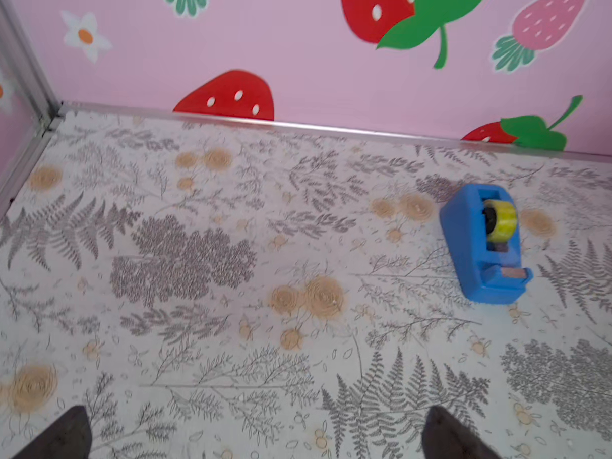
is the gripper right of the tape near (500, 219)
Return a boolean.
False
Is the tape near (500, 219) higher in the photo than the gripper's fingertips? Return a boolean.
True
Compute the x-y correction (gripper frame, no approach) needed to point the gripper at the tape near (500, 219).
Right by 23.6 centimetres; down by 5.6 centimetres
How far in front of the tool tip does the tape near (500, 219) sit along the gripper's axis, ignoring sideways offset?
Approx. 23.7 centimetres
